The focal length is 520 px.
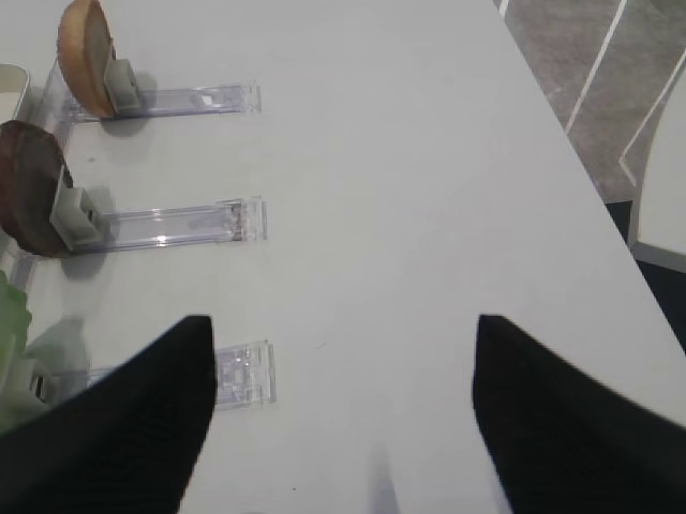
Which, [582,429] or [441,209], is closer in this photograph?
[582,429]

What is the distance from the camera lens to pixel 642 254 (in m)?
0.420

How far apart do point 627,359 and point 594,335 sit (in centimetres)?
2.4

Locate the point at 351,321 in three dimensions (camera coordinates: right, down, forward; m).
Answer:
(0.003, 0.056, 0.360)

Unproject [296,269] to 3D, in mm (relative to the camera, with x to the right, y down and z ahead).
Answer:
(-37, 21, 384)

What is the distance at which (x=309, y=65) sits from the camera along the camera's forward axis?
53.0 cm

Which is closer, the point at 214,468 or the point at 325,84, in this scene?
the point at 214,468

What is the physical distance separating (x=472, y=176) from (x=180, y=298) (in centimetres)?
25.4

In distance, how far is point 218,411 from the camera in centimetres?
32.1

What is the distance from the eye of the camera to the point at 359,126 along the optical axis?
0.478 meters

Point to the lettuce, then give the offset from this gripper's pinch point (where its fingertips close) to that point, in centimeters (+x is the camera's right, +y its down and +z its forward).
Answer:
[12,343], offset (-18.5, 3.2, 17.0)

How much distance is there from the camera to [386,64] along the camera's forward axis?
1.756 ft

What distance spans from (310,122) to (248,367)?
9.39 inches

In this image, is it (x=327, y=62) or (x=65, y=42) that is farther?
(x=327, y=62)

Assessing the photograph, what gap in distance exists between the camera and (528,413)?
9.2 centimetres

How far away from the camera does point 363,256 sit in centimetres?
39.3

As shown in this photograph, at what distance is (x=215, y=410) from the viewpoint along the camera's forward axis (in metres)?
0.322

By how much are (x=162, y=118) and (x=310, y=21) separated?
20.9 cm
